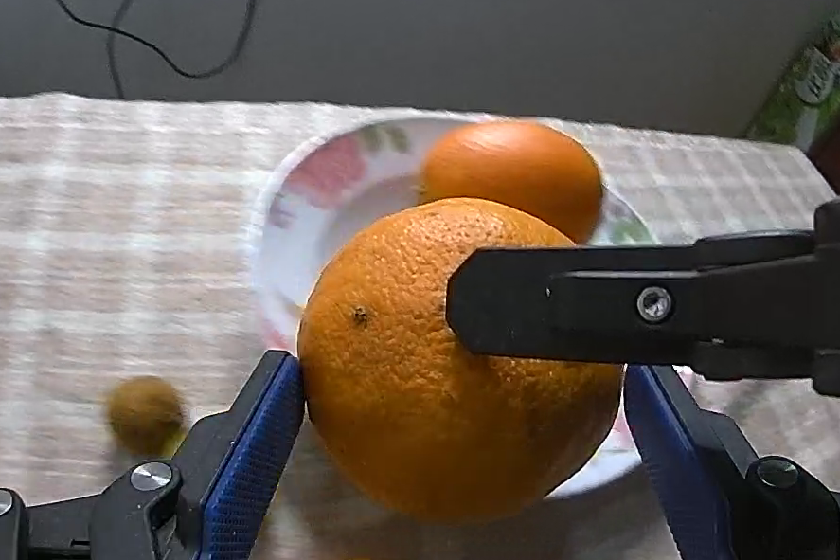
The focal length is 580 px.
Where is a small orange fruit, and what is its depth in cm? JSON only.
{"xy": [521, 164], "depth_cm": 21.4}
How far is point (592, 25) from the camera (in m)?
0.670
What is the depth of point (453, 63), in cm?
65.3
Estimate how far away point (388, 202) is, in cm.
25.1
